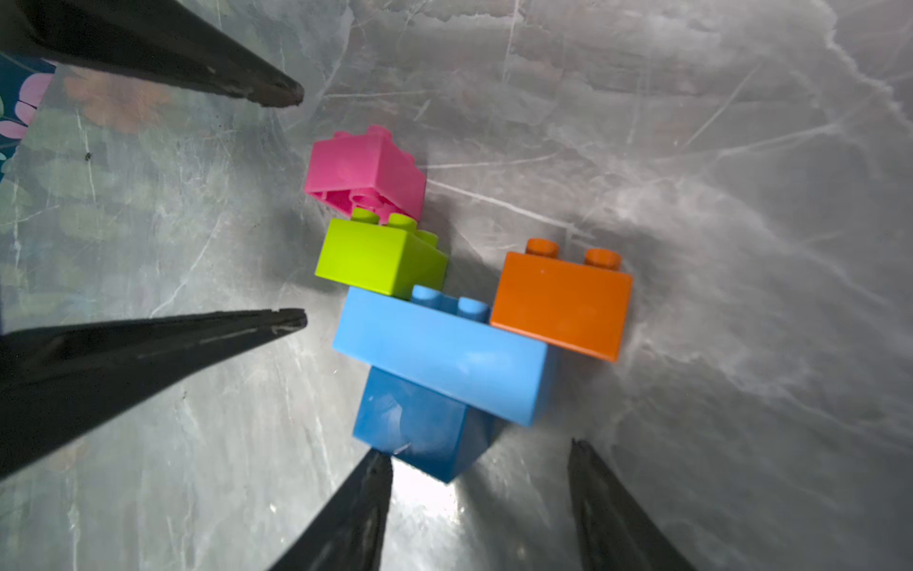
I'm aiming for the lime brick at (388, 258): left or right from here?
left
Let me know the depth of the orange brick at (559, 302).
approx. 7.3 cm
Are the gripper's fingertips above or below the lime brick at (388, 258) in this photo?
below
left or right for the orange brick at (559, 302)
right
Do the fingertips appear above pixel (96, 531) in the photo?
yes
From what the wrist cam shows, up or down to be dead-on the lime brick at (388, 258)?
up
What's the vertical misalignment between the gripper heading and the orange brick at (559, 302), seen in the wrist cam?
up by 5.0 cm
